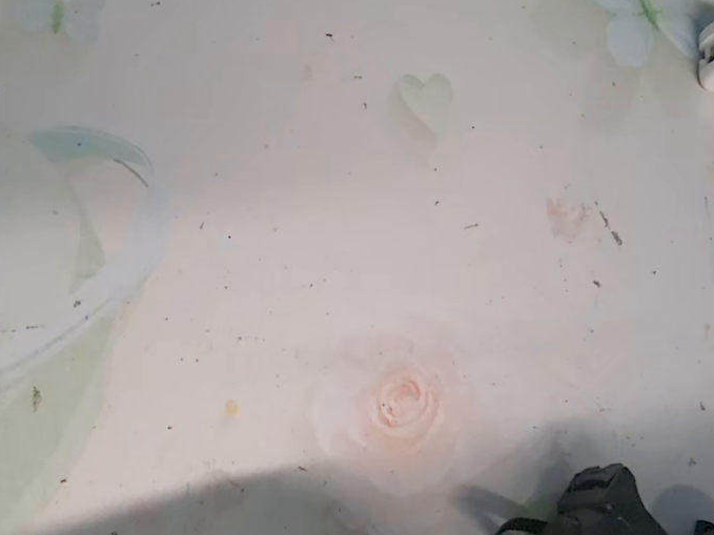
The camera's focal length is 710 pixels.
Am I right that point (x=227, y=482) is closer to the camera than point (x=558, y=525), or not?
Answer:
Yes.
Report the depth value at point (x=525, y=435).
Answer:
Looks like 37.5 cm.
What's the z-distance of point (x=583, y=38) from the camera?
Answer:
Depth: 46.7 cm.
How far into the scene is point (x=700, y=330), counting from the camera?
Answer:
45.2 cm or so.
